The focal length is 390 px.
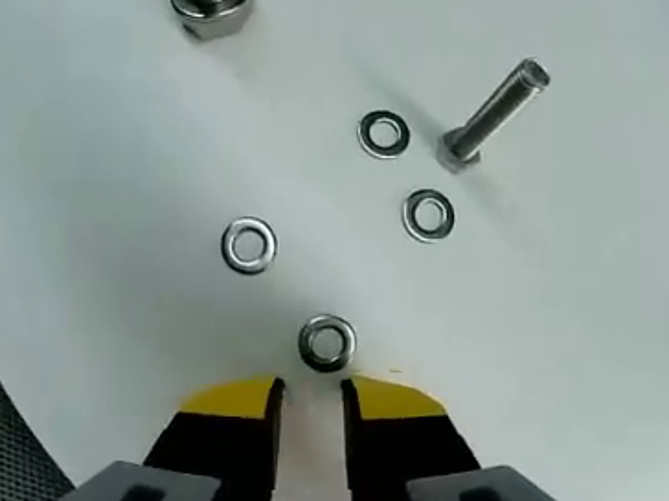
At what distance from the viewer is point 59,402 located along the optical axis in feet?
0.378

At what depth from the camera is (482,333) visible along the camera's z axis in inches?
5.14

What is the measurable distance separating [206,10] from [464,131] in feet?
0.350

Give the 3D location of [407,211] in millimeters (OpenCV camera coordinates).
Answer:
(25, -13, 134)

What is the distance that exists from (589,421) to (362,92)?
0.169 m

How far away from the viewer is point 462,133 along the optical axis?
0.124 m

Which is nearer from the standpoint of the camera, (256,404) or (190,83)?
(256,404)

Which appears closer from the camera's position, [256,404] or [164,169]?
[256,404]

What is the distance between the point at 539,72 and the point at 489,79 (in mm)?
70

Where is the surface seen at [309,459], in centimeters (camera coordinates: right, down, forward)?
(-0.7, 7.3, 12.1)

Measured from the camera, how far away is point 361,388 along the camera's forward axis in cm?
10.6

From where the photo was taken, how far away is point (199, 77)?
0.134 metres

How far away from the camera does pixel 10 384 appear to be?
11.3cm

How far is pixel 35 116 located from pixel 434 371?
0.195 meters

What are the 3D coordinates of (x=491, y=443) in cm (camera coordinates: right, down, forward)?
(6.1, 7.4, 12.6)

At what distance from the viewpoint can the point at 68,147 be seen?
0.417 ft

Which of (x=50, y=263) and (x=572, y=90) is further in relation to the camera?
(x=572, y=90)

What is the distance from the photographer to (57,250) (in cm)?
12.2

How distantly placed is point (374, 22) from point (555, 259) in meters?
0.122

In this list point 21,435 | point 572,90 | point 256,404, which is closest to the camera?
point 256,404

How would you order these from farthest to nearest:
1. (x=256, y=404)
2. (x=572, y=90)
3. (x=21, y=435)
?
(x=572, y=90) > (x=21, y=435) > (x=256, y=404)

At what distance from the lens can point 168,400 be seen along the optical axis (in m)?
0.120

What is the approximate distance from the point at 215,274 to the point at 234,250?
10 mm
